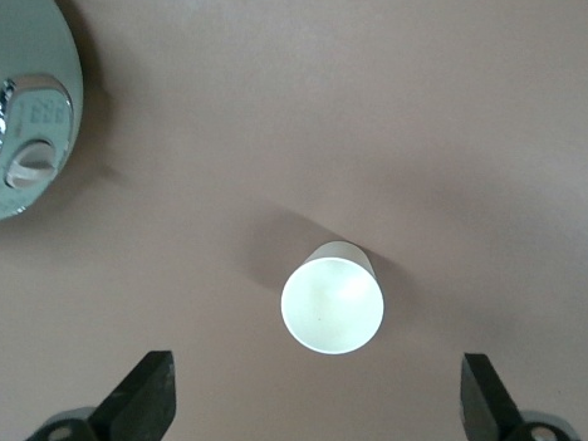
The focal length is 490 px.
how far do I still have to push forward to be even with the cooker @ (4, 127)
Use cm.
~16.3 cm.

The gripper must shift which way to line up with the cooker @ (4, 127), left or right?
Left.

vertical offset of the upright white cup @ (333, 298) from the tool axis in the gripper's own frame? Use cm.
Down: 3.5 cm.

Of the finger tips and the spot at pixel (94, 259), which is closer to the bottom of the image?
The finger tips.

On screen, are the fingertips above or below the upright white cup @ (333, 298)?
Below.

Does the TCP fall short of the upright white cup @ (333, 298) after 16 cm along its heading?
Yes.

